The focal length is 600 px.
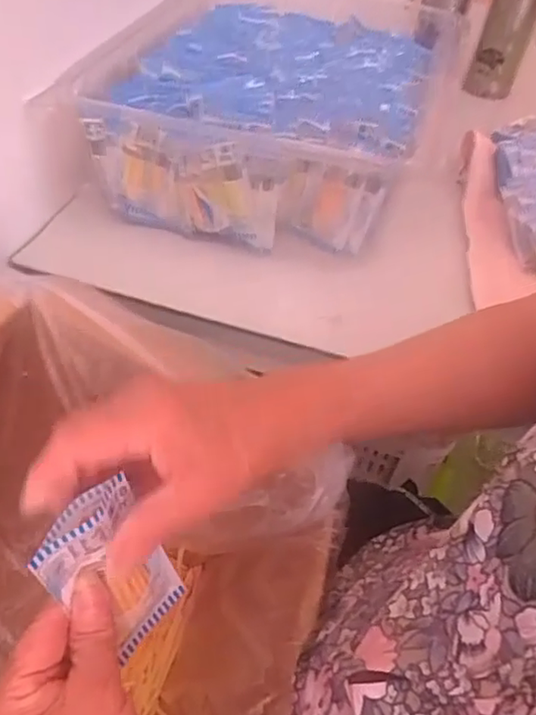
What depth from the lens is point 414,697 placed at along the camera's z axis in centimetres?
24.2

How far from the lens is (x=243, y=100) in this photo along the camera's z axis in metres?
0.572

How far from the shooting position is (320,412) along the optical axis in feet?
1.085

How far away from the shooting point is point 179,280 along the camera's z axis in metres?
0.550

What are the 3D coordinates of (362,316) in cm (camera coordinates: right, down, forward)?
(8.5, -3.8, 56.5)

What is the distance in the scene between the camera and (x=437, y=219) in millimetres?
602

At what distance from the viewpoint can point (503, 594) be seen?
0.798ft

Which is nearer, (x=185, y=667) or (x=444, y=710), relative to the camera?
(x=444, y=710)

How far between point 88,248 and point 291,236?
20.4 cm

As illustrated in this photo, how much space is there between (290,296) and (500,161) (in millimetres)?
341

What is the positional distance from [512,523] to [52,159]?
523 millimetres

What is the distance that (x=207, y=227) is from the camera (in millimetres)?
586

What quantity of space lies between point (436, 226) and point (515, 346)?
0.248 metres

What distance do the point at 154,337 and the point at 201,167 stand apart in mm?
206

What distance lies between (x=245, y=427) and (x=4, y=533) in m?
0.330

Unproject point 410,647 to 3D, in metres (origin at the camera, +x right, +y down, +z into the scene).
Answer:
(0.059, 0.122, 0.257)

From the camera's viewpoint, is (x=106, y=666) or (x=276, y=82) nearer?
(x=106, y=666)

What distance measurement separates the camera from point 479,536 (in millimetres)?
278

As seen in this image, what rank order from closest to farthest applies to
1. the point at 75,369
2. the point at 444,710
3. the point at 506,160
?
the point at 444,710
the point at 75,369
the point at 506,160

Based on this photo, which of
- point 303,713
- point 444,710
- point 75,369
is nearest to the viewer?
point 444,710

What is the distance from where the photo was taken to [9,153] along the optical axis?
554 mm

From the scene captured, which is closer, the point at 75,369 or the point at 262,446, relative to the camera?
the point at 262,446

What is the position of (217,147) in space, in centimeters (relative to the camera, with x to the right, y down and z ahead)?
(-4.6, -18.4, 52.5)
